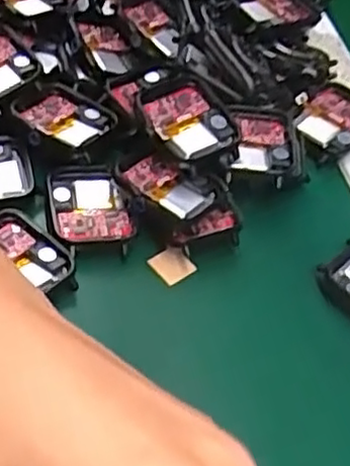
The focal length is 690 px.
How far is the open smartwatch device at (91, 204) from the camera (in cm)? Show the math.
Edge pixels: (91, 165), (91, 248)
True size ≈ 3.5 cm
Size in the image = 248 - 165 = 83 px
Depth = focal length · true size / size in the image = 690 · 3.5 / 83 = 29.1 cm
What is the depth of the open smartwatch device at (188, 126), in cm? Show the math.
Edge pixels: (154, 87), (214, 156)
True size ≈ 4.0 cm
Size in the image = √((214 - 154)² + (156 - 87)²) = 91 px
Depth = focal length · true size / size in the image = 690 · 4.0 / 91 = 30.3 cm
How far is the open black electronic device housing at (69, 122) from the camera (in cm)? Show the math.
Edge pixels: (17, 101), (99, 140)
True size ≈ 4.1 cm
Size in the image = √((99 - 17)² + (140 - 101)²) = 91 px
Depth = focal length · true size / size in the image = 690 · 4.1 / 91 = 31.1 cm
